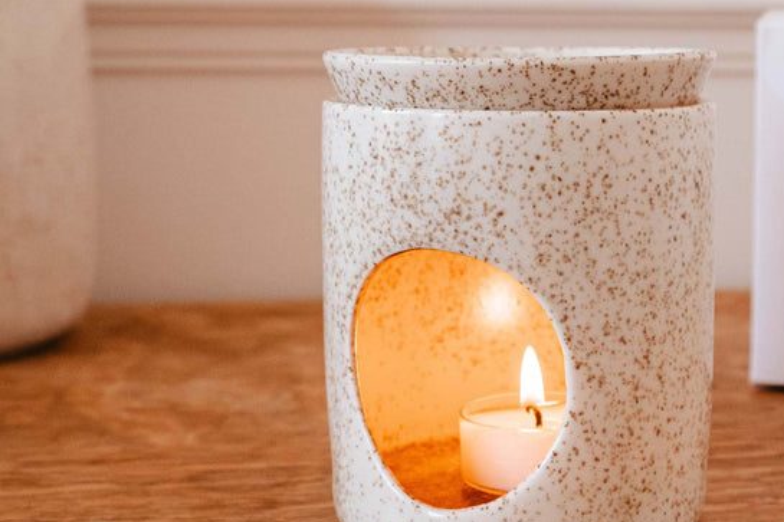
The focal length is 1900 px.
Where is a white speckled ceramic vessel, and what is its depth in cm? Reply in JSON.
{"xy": [571, 245], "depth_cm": 46.1}
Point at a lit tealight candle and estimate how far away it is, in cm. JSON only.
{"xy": [509, 432], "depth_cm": 48.9}
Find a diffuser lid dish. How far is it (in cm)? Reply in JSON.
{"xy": [518, 76], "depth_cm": 45.6}
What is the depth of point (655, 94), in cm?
46.9
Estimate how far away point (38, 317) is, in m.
0.668
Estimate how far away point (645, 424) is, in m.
0.471
